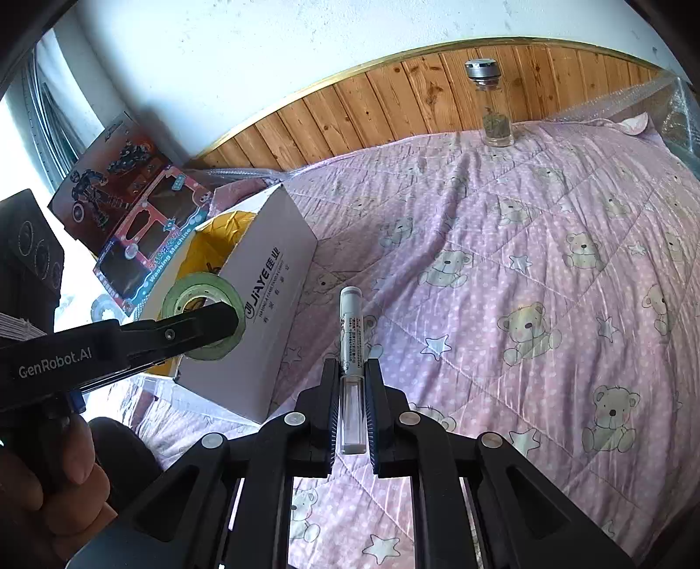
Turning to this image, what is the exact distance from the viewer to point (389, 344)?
0.266 meters

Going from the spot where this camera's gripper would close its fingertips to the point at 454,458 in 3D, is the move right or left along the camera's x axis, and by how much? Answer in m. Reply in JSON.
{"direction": "right", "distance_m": 0.029}

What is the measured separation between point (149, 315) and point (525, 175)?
647 millimetres

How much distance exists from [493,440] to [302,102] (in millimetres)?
779

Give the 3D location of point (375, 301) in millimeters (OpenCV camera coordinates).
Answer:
(29, 5, 302)

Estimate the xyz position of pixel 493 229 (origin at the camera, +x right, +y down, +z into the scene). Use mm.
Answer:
(183, -86, 301)

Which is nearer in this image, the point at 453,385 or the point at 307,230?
the point at 453,385

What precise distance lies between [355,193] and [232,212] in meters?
0.237

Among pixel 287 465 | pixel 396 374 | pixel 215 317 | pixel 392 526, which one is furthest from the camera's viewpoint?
pixel 396 374

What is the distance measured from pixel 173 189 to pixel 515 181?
956 millimetres

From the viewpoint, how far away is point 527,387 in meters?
0.178

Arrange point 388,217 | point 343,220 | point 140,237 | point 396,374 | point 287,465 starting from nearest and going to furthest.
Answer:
point 287,465 < point 396,374 < point 388,217 < point 343,220 < point 140,237

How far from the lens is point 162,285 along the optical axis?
14.86 inches

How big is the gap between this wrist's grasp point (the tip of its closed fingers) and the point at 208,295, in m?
0.089

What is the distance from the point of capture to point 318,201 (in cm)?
55.1

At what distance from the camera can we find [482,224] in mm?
313

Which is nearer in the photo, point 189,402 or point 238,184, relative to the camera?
point 189,402

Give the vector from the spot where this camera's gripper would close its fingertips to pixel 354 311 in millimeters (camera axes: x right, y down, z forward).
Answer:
(1, -29, 13)

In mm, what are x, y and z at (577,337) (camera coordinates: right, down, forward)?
(206, 37, 177)

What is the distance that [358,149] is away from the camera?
0.668 metres

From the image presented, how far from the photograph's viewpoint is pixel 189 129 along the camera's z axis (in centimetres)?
68.1

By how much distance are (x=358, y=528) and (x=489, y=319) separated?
0.222 m

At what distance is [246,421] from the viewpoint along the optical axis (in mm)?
265

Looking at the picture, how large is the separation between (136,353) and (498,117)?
24.23 inches

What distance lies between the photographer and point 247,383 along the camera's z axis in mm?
251

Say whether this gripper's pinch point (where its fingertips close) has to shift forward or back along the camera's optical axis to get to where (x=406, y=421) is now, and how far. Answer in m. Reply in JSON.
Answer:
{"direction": "back", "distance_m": 0.053}

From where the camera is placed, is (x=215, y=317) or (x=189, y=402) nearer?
(x=215, y=317)
